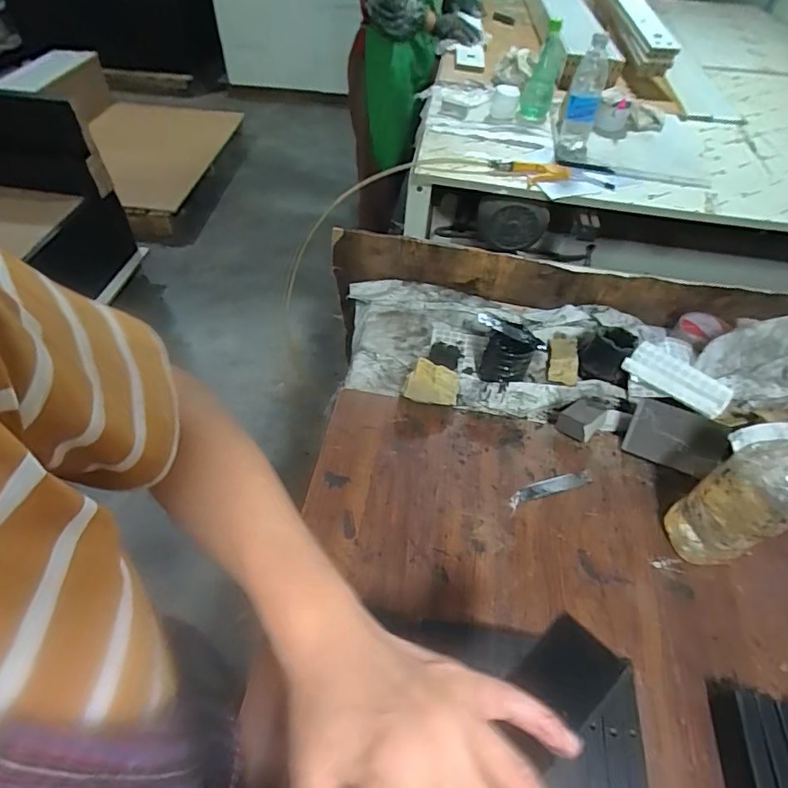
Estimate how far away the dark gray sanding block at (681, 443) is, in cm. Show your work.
Opposite edges: (630, 420), (726, 457)
Real size across the view ≈ 12.3 cm
Apparent size = sqrt((726 - 630)^2 + (457 - 420)^2) = 103 px
Focal length ≈ 500 px
Depth = focal length * real size / apparent size = 500 * 12.3 / 103 = 59.7 cm
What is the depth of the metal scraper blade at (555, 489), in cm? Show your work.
Opposite edges: (509, 501), (589, 473)
Real size across the view ≈ 10.0 cm
Apparent size = sqrt((589 - 509)^2 + (501 - 473)^2) = 85 px
Depth = focal length * real size / apparent size = 500 * 10.0 / 85 = 58.8 cm
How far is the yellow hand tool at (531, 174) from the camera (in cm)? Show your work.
Opposite edges: (489, 167), (570, 171)
Real size across the view ≈ 16.3 cm
Apparent size = sqrt((570 - 489)^2 + (171 - 167)^2) = 81 px
Depth = focal length * real size / apparent size = 500 * 16.3 / 81 = 100.6 cm
